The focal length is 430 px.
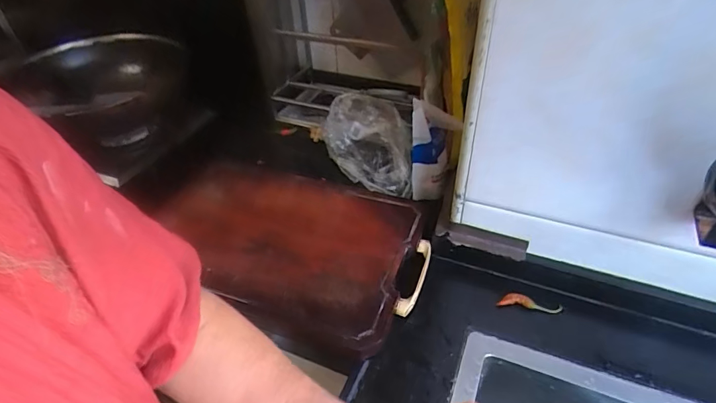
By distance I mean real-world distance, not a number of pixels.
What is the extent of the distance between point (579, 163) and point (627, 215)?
0.268 ft

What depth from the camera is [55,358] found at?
0.709 ft

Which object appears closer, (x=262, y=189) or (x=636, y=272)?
(x=636, y=272)

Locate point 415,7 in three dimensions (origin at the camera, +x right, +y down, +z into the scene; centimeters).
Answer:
(10.0, -33.8, 75.7)

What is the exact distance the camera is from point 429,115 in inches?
23.94

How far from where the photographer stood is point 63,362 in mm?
220

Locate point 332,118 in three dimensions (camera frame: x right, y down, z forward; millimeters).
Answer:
(-45, -147, 772)

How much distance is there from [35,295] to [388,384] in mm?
371

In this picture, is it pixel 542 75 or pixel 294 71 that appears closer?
pixel 542 75

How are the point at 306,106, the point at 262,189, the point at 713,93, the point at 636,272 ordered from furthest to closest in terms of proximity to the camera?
the point at 306,106 > the point at 262,189 > the point at 636,272 > the point at 713,93

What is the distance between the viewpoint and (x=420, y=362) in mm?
499

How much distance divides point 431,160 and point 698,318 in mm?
378

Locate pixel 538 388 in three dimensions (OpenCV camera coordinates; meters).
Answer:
(0.209, 0.215, 0.502)

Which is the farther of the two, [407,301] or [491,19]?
[407,301]

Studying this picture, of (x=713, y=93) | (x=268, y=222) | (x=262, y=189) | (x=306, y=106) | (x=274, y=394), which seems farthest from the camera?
(x=306, y=106)

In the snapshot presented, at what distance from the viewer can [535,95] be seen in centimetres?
42.4

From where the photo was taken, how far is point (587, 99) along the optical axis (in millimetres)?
401

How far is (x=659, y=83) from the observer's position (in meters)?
0.373

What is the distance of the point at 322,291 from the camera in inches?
21.34

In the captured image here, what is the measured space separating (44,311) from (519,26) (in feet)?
1.263

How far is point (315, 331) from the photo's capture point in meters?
0.512

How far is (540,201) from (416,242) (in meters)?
0.173
